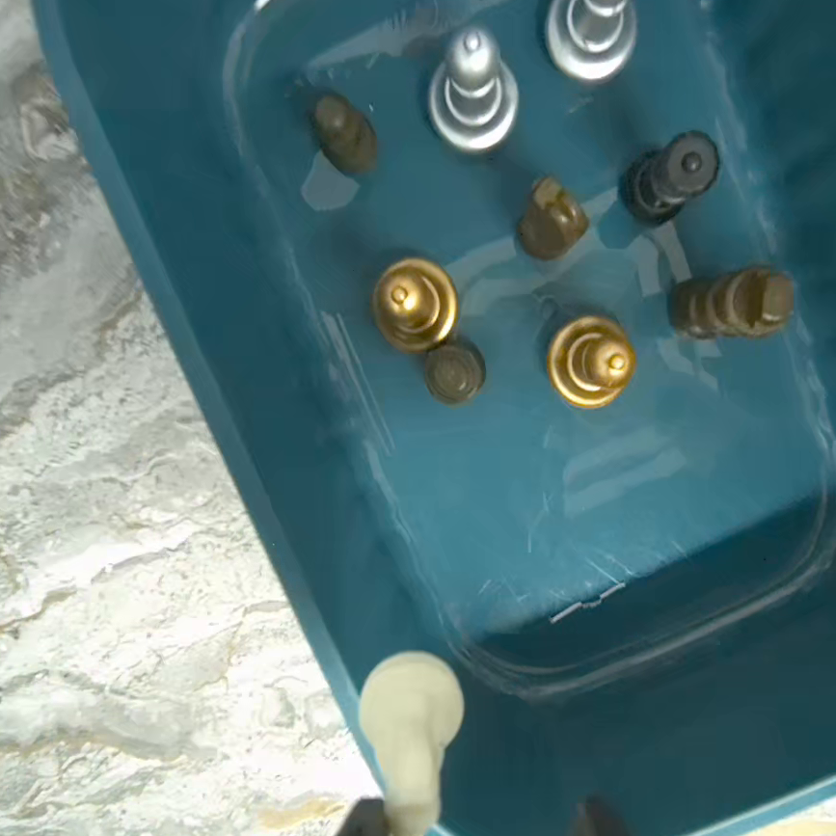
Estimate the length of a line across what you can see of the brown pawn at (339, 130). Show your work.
Actual span ≈ 2.3 cm
Edges: (314, 105), (374, 165)
Apparent span = √((374 - 314)² + (165 - 105)²) = 85 px
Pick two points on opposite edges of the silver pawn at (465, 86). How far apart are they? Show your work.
Actual span ≈ 2.4 cm
Edges: (435, 73), (517, 109)
Apparent span = √((517 - 435)² + (109 - 73)²) = 90 px
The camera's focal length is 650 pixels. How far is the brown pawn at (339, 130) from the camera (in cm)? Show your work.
Distance = focal length · actual span / apparent span = 650 · 2.3 / 85 = 17.6 cm
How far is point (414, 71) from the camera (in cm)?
18.0
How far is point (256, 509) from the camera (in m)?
0.137
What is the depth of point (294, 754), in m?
0.216
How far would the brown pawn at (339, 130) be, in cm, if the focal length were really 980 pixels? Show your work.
Distance = focal length · actual span / apparent span = 980 · 2.3 / 85 = 26.5 cm
